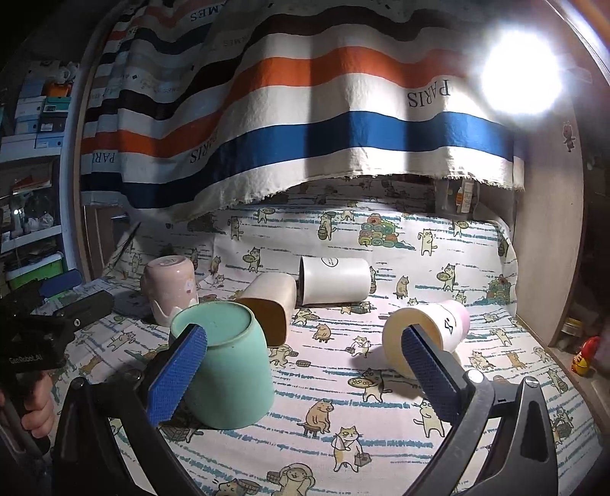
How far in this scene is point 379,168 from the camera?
357 mm

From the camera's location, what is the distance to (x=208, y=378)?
13.8cm

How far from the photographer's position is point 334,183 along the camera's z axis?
1.874ft

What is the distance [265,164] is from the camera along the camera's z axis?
34.7 centimetres

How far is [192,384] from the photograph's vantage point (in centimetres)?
13.9

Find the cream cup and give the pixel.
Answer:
[398, 337]

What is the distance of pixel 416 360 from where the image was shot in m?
0.09

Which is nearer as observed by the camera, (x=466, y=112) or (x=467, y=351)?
(x=467, y=351)

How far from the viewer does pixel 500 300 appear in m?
0.36

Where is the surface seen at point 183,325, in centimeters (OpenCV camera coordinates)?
(-9.6, 5.3, 16.2)

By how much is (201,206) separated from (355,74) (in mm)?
362

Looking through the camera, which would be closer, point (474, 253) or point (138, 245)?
point (474, 253)

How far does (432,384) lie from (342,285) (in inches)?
11.54

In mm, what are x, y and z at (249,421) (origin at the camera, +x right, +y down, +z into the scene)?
(-47, 140, 161)

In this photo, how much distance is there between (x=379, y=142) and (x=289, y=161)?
156mm

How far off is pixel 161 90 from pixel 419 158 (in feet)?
2.34

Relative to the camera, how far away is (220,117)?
36.9 centimetres

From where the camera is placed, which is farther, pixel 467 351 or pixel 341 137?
pixel 341 137
